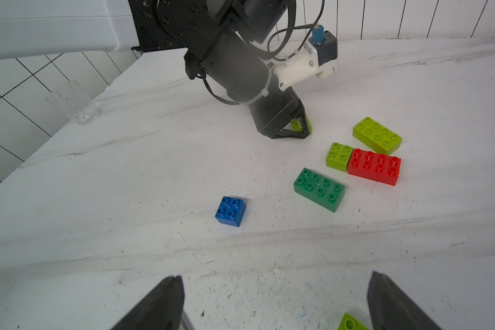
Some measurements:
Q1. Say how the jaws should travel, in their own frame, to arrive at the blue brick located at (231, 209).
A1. Left by 61 mm / down by 116 mm / forward by 194 mm.

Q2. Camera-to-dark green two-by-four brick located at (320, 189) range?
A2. 309 mm.

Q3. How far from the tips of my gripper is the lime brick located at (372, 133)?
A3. 309 mm.

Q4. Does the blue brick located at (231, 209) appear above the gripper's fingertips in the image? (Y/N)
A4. Y.

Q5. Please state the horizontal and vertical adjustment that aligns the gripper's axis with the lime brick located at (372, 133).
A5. Right by 149 mm / down by 39 mm.

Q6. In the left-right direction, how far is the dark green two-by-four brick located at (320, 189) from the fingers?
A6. Right by 60 mm.

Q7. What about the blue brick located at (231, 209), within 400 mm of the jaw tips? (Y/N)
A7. Y.

